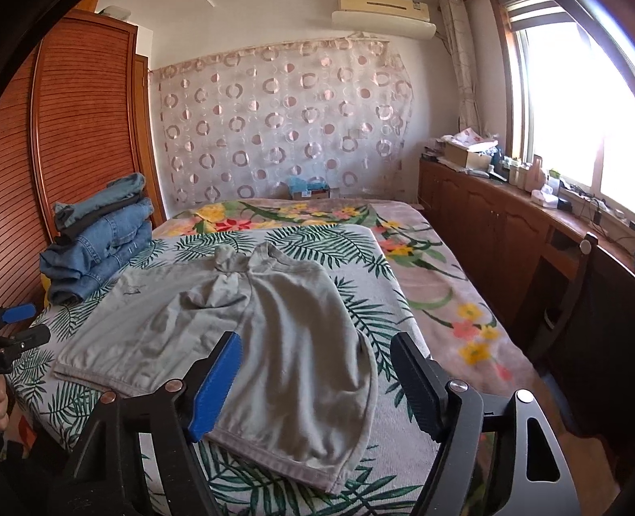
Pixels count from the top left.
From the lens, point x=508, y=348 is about 51.0 centimetres away.
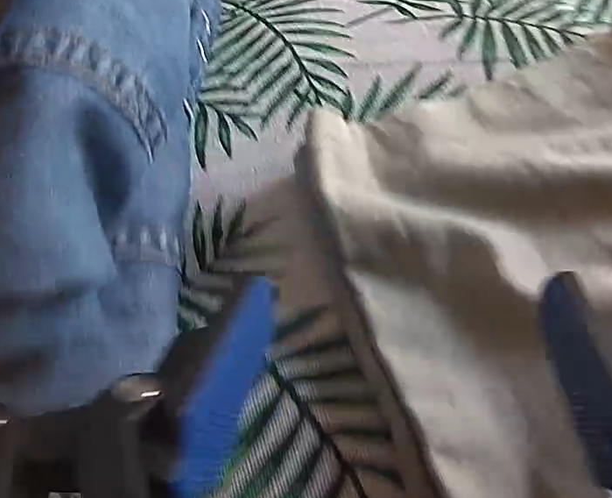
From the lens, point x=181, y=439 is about 7.7 centimetres away.
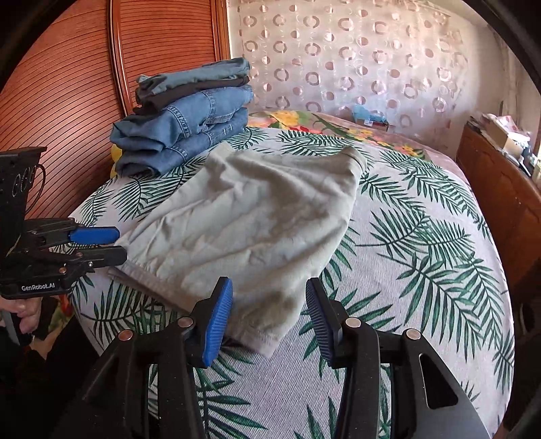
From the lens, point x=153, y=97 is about 24.2 centimetres away.
